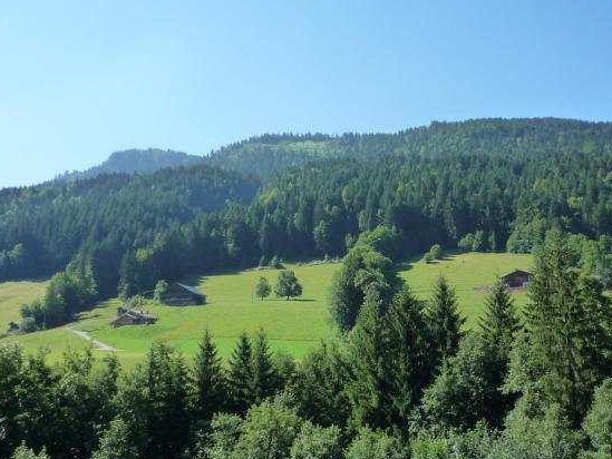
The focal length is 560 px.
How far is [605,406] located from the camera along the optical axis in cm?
2832

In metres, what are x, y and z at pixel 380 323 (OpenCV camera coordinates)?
(5.89, 7.46, 44.39)

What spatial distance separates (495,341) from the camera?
40.5 meters

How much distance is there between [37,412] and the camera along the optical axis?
35191 millimetres

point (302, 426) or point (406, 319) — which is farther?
point (406, 319)

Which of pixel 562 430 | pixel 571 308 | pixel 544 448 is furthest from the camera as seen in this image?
pixel 571 308

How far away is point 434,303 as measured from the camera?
45.4 meters

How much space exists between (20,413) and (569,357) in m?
32.9

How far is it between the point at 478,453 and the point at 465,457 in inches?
37.1

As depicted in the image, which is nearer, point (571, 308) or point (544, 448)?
point (544, 448)

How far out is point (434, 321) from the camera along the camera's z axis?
4476 centimetres

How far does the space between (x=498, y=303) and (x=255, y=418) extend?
20628mm

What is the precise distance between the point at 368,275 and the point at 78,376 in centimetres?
4709

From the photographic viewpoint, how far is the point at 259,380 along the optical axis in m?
43.4

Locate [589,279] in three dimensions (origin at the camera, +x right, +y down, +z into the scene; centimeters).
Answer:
(1767, 313, 3496)

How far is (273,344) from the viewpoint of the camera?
7248cm

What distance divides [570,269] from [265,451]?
21605 millimetres

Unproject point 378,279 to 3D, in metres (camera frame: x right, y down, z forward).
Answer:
(10.22, 7.06, 79.21)

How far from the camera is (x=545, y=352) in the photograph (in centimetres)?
3318

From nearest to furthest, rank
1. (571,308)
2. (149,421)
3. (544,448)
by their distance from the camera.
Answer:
(544,448) < (571,308) < (149,421)

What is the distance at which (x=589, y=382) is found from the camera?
32615 mm

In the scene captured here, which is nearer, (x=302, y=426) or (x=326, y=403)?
(x=302, y=426)

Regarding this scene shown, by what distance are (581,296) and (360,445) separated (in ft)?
53.6
